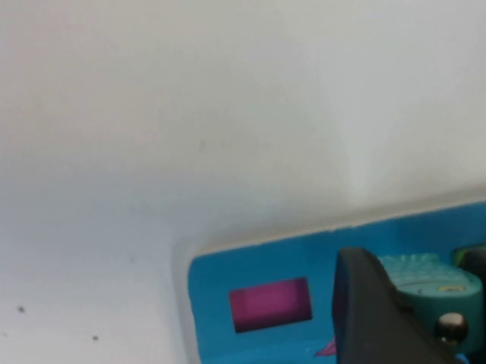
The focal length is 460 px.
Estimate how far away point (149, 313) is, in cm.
15.5
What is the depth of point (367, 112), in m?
0.146
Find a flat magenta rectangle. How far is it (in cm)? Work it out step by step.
Position in the image: (271, 302)
Edge pixels: (231, 312), (310, 297)
Apparent span = √((310 - 231)² + (312 - 297)²) = 80 px
Actual span ≈ 2.3 cm
Distance from the camera = focal length × actual span / apparent span = 460 × 2.3 / 80 = 13.2 cm
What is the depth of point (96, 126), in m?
0.147
